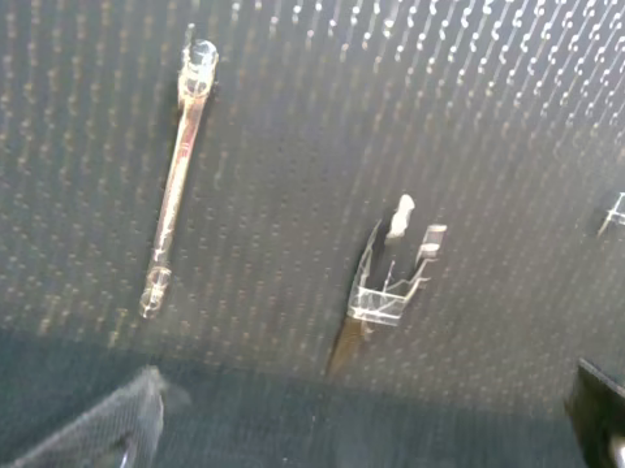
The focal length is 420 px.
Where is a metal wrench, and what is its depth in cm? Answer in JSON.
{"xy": [172, 183], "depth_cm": 31.4}
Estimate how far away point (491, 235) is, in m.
0.374
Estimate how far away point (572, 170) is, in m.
0.363
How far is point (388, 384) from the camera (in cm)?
41.9
